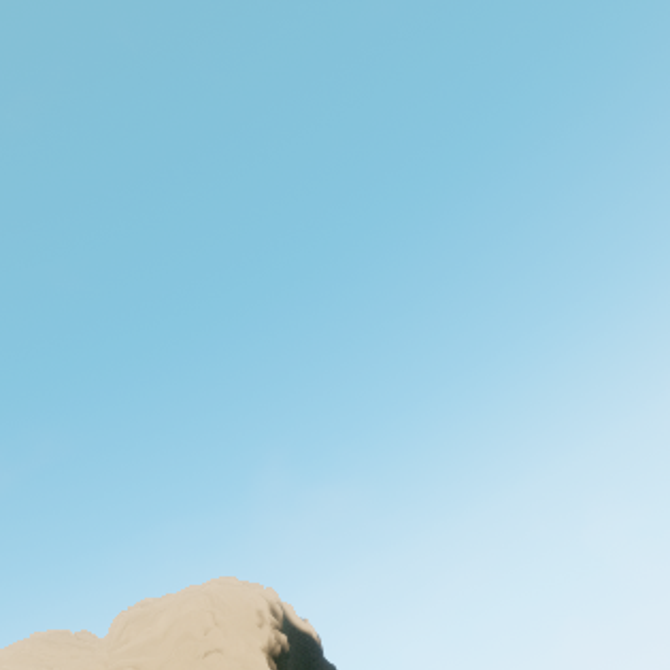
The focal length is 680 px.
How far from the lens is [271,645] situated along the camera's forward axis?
32.0 m

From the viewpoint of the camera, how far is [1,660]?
44162 millimetres

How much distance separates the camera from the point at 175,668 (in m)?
29.1

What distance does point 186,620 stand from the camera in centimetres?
3168

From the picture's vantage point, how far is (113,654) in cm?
3249

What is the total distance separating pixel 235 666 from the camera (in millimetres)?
28832

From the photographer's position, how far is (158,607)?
36638mm
